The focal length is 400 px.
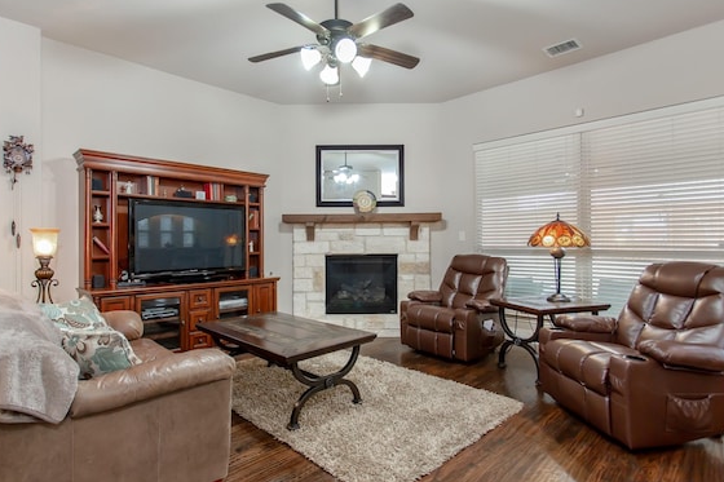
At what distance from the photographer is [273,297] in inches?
189

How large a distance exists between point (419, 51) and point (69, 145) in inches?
136

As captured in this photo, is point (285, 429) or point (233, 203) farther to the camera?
point (233, 203)

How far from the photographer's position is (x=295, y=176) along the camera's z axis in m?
5.36

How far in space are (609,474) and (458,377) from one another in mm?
1463

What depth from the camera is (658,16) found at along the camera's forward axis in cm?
337

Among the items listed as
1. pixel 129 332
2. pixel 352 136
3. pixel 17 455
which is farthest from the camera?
pixel 352 136

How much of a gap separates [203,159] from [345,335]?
10.0 ft

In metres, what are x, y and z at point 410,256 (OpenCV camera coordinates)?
(0.62, 0.20, 5.23)

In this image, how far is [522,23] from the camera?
3452 mm

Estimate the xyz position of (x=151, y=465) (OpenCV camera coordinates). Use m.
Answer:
(-0.89, 0.95, 1.68)

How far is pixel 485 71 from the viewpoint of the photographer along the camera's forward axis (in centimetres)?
445

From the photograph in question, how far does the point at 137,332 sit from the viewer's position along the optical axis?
113 inches

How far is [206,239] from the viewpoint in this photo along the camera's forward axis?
4.36m

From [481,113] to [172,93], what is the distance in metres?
3.64

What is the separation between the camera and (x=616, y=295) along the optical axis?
4.06m

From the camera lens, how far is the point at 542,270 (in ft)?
15.1

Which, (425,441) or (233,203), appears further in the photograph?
(233,203)

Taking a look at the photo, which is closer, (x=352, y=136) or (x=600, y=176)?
(x=600, y=176)

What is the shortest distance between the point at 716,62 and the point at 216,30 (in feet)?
14.1

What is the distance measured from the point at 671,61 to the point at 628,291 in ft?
7.04

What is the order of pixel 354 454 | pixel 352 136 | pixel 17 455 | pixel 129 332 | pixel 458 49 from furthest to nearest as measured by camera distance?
pixel 352 136, pixel 458 49, pixel 129 332, pixel 354 454, pixel 17 455

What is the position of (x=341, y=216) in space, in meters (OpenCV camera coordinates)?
(-0.26, -0.31, 5.15)
